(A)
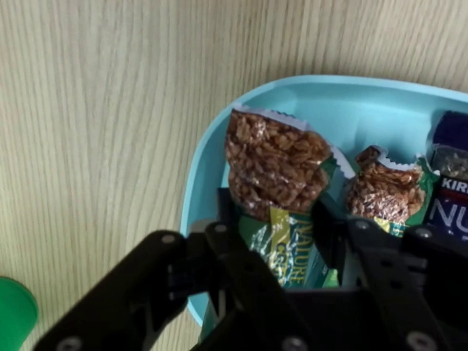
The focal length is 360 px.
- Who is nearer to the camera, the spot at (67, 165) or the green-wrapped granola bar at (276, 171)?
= green-wrapped granola bar at (276, 171)
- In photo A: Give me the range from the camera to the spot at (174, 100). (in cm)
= 21.1
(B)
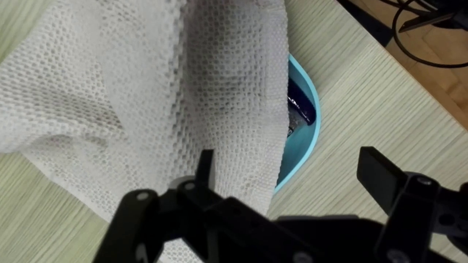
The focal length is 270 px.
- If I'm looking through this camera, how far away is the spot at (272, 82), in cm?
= 20.3
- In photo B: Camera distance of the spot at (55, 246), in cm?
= 29.1
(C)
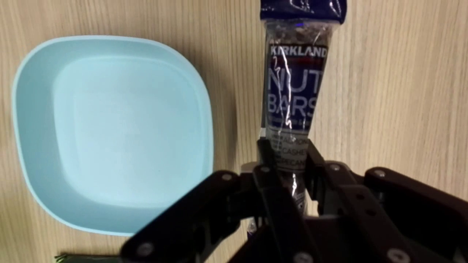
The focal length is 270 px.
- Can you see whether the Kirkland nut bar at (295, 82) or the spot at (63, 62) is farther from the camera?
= spot at (63, 62)
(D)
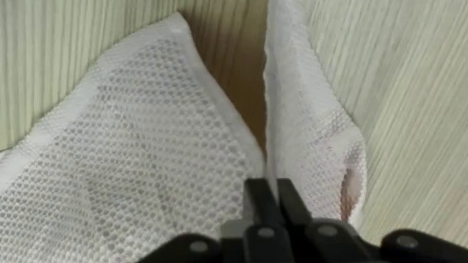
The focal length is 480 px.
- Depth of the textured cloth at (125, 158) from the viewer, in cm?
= 31.1
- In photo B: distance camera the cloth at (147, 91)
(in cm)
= 16.0
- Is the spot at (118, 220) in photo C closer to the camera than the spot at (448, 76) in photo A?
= Nope
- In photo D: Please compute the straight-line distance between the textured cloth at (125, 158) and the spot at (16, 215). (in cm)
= 9.7
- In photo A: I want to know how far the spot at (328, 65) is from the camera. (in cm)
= 19.5
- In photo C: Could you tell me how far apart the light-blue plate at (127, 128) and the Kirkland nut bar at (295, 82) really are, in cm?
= 19.7
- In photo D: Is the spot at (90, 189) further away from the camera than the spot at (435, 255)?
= Yep
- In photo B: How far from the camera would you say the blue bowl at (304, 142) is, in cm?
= 23.2
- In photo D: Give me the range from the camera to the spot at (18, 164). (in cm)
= 32.2
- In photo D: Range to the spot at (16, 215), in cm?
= 33.0
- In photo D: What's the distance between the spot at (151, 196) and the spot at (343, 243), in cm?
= 20.5
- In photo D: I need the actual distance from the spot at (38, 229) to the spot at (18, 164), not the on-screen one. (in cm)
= 4.8
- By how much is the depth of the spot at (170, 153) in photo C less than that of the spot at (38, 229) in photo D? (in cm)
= 5.6
